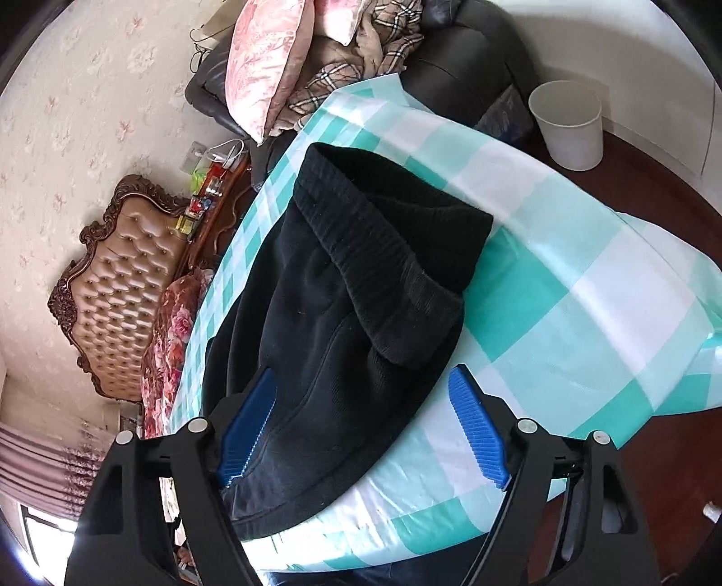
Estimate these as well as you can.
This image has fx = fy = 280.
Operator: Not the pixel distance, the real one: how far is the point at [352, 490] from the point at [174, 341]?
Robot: 1.216 m
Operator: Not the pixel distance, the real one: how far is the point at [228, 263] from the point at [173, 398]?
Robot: 0.808 m
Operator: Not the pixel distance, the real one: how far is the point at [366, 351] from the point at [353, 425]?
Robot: 0.048 m
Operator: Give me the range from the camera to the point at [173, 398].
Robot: 0.914 m
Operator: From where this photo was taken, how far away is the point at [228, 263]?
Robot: 0.531 m
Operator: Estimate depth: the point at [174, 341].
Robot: 1.044 m
